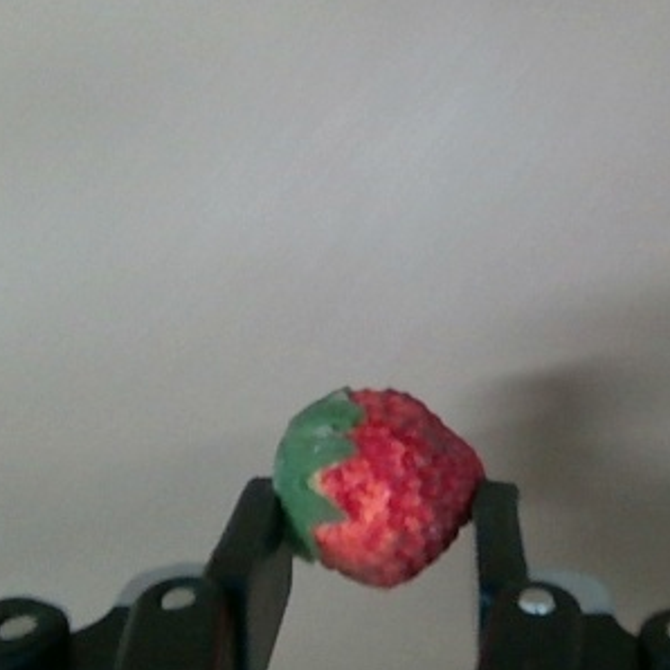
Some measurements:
Question: will need to grip the red strawberry, how wide is it
[A] 5.1 centimeters
[B] 3.5 centimeters
Answer: B

Question: what is distance of the red strawberry to the camera
[A] 14.5 centimeters
[B] 8.2 centimeters
Answer: A

